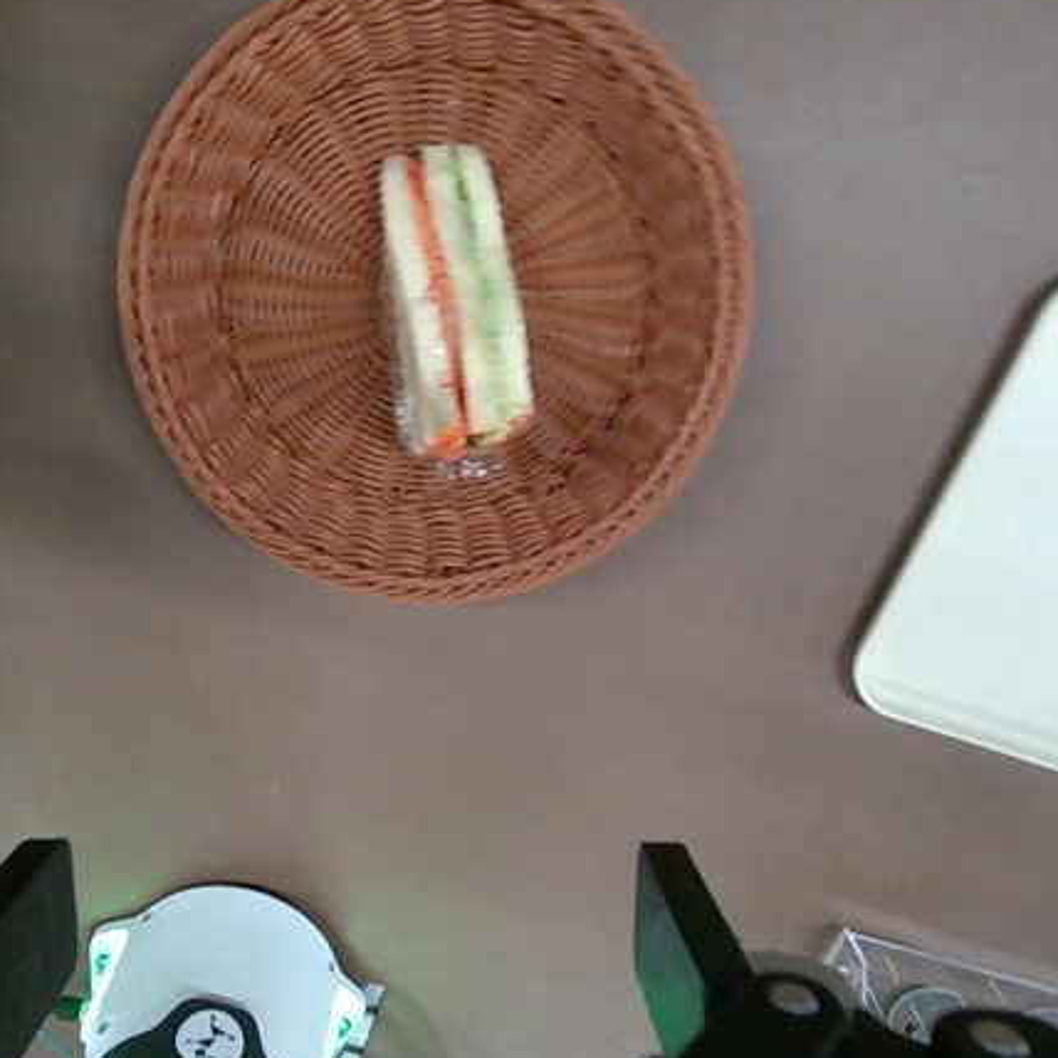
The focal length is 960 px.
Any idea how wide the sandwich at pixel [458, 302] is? 5.6 cm.
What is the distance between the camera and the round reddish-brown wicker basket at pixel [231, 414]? 49.9 cm.
